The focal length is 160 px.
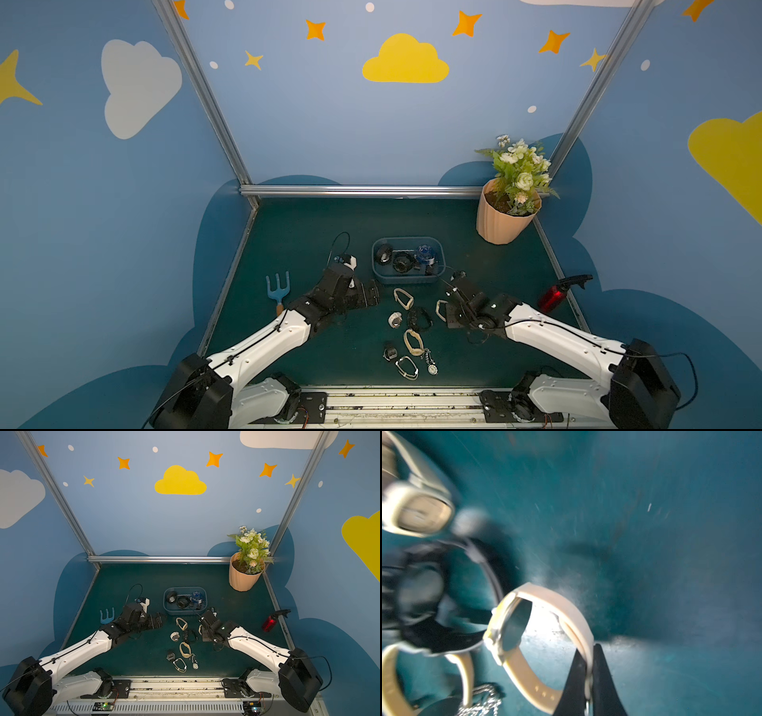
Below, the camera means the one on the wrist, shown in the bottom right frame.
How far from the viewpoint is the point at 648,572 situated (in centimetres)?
11.9

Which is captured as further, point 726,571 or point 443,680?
point 443,680

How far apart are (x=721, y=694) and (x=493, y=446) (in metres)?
0.254

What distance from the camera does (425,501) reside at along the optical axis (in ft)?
0.374

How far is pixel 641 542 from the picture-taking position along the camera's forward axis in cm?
11.7

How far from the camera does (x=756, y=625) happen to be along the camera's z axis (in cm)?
11.1

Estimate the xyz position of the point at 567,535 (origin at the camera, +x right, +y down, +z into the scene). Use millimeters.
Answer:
(-3, -28, 125)

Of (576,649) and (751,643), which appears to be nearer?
(576,649)

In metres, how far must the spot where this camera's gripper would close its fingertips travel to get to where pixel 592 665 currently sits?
0.017

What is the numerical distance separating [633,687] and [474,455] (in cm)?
21.6

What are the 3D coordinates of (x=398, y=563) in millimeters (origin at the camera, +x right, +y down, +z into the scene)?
(-97, -5, 97)

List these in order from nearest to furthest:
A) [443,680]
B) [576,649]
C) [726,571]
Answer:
[576,649] < [726,571] < [443,680]

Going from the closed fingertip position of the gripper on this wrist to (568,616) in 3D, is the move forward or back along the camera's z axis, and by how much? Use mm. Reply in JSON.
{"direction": "back", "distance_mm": 17}

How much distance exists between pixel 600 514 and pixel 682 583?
0.079m

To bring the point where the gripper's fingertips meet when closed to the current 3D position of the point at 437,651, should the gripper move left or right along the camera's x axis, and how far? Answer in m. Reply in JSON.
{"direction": "left", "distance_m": 0.095}

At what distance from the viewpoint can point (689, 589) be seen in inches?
4.54

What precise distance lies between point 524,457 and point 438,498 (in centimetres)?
6.7

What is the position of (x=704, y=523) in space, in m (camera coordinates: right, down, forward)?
(0.097, -0.034, 0.109)

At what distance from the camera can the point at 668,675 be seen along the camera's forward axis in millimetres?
125

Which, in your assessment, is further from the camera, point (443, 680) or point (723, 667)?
point (443, 680)

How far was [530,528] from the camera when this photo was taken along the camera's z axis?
12.9cm

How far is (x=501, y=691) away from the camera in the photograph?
0.495 ft

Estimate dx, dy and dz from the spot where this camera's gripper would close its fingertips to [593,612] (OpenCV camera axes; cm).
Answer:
(1.0, -1.9, 3.3)

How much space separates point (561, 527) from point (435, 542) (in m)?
0.084

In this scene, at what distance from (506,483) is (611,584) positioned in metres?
0.112

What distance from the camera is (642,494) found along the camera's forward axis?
113 mm

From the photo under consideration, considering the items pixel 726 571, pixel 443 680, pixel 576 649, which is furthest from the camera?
pixel 443 680
